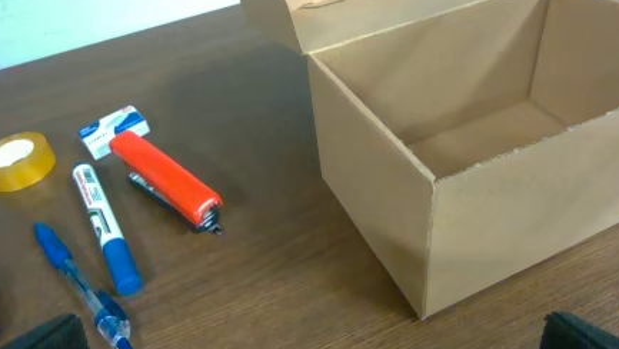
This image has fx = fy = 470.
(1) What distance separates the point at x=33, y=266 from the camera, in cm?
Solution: approximately 31.5 centimeters
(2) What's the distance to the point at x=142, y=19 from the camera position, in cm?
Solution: approximately 57.5 centimeters
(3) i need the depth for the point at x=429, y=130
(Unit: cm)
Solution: approximately 35.6 centimeters
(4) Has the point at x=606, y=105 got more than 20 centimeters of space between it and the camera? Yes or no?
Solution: yes
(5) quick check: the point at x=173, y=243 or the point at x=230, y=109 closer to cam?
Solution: the point at x=173, y=243
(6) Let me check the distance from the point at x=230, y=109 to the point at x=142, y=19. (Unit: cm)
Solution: approximately 24.1 centimeters
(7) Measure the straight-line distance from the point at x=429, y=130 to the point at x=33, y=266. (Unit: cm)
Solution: approximately 29.7 centimeters
